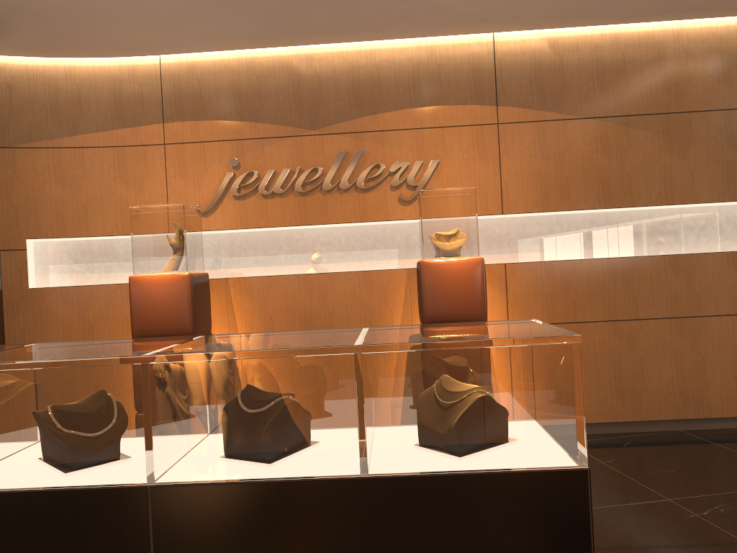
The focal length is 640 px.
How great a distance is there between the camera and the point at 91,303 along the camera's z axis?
5326mm

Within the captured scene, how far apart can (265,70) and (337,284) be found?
1.88 m

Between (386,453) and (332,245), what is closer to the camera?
(386,453)

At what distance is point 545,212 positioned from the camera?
5.24 meters

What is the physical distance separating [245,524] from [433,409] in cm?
63

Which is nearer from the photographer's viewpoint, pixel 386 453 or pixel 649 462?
pixel 386 453

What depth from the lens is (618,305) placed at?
522cm

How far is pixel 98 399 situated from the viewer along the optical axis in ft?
6.04

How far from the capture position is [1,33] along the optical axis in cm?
465

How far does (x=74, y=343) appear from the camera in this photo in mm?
2344

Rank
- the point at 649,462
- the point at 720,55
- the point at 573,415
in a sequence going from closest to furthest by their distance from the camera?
1. the point at 573,415
2. the point at 649,462
3. the point at 720,55

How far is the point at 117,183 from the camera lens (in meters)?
5.35

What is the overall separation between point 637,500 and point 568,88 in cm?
321

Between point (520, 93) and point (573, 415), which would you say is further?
point (520, 93)

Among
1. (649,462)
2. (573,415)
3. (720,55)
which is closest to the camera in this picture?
(573,415)

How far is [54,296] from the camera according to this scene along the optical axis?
527 cm

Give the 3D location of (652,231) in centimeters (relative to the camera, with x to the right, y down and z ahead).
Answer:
(232, -37, 521)

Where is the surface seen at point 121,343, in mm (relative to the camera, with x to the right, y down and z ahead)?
(-866, 236, 2243)

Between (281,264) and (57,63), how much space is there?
97.9 inches

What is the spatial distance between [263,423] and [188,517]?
1.13ft

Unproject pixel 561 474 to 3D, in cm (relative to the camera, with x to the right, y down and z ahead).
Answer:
(54, 55, 178)

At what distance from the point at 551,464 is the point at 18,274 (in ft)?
15.8

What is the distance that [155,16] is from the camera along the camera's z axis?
4.50 metres
